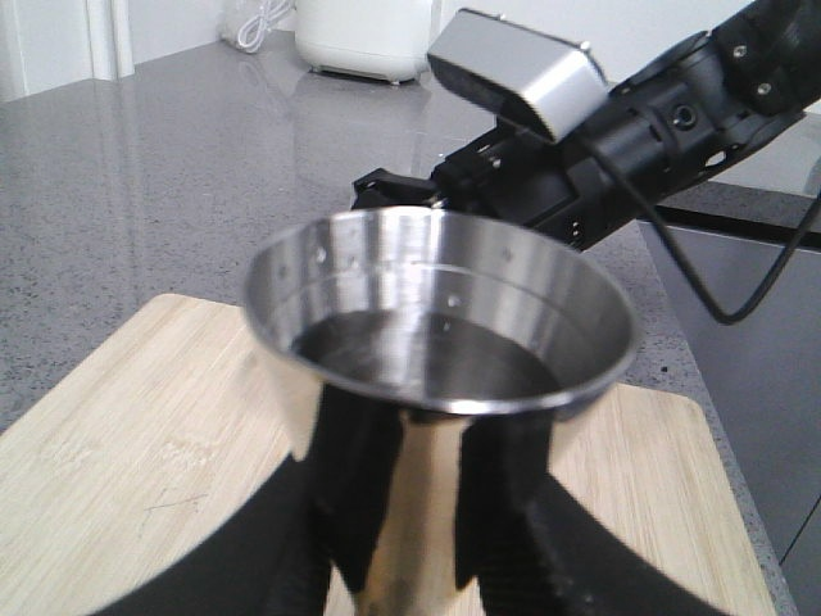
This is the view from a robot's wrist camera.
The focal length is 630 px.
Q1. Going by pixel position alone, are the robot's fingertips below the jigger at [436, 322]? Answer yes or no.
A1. yes

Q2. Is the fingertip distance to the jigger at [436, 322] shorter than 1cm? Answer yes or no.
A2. no

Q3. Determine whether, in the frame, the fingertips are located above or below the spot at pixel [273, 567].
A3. above

